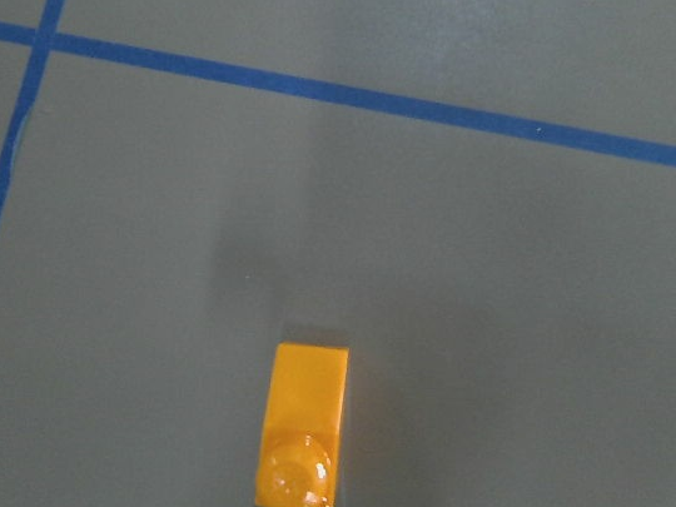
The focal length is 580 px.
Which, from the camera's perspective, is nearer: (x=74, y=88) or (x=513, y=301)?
(x=513, y=301)

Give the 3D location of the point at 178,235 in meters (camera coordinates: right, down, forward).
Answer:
(-0.078, -0.009, 0.282)

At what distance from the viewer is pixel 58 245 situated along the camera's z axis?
284 mm

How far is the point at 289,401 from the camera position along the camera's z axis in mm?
242

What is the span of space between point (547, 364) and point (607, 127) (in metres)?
0.116

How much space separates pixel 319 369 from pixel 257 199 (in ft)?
0.289

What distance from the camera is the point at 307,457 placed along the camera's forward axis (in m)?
0.222

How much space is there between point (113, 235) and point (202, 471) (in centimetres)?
12.0

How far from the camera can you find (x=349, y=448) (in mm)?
268

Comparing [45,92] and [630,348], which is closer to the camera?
[630,348]

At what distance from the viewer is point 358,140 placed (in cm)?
28.1

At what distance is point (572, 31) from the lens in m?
0.280

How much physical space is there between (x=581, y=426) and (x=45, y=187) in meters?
0.279

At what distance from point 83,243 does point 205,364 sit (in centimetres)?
8.5

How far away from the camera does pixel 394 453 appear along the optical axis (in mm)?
267

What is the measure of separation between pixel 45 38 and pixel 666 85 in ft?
1.019

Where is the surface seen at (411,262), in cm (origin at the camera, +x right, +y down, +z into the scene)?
(3.5, 0.4, 27.4)

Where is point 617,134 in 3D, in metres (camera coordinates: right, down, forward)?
(0.133, -0.057, 0.274)

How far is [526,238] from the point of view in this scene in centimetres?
27.2

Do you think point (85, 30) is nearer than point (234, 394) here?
No

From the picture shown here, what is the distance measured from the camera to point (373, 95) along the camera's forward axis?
283 mm
